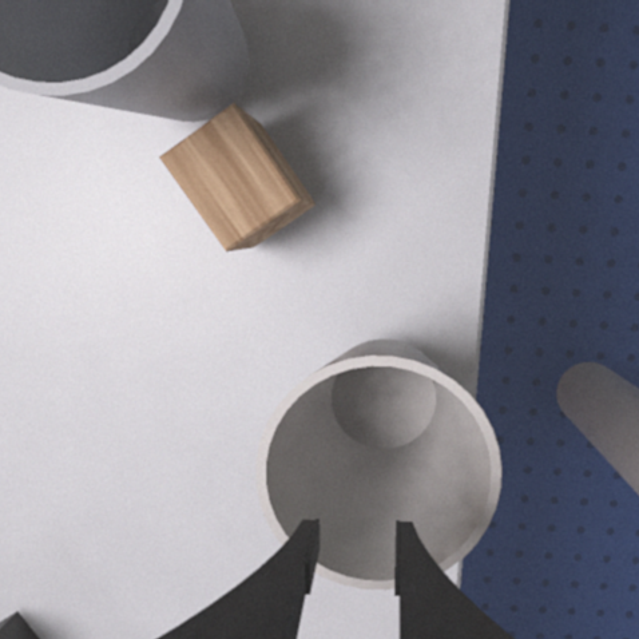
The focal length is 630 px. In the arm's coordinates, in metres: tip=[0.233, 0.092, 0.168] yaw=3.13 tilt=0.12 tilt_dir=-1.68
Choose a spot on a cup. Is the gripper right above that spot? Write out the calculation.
Cup: pixel (378, 463)
Where the gripper would land: (372, 408)
Error right in the picture: about 0.003 m
Error up in the picture: about -0.019 m
Picture right, in the arm's axes = (cos(yaw), sin(yaw)) = (cos(3.13), sin(3.13)) = (-1.000, 0.012)
Picture up, in the arm's axes = (-sin(yaw), cos(yaw)) = (-0.012, -1.000)
Move = error right * picture right + error up * picture up = 0.003 * (-1.000, 0.012) + (-0.019) * (-0.012, -1.000) = (-0.003, 0.019) m
New position = tip + move = (0.233, 0.092) + (-0.003, 0.019) = (0.230, 0.111) m
Distance to move = sqrt((-0.003)^2 + 0.019^2) = 0.019 m
Lined up (within 0.02 m)? 0.019 < 0.02, so yes
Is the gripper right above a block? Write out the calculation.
Block: pixel (237, 179)
Where the gripper would land: (372, 408)
Error right in the picture: about -0.046 m
Error up in the picture: about 0.093 m
Picture right, in the arm's axes = (cos(yaw), sin(yaw)) = (cos(3.13), sin(3.13)) = (-1.000, 0.012)
Picture up, in the arm's axes = (-sin(yaw), cos(yaw)) = (-0.012, -1.000)
Move = error right * picture right + error up * picture up = -0.046 * (-1.000, 0.012) + 0.093 * (-0.012, -1.000) = (0.045, -0.094) m
New position = tip + move = (0.233, 0.092) + (0.045, -0.094) = (0.278, -0.002) m
Distance to move = sqrt(0.045^2 + (-0.094)^2) = 0.104 m
Lined up (within 0.02 m)? 0.104 >= 0.02, so no
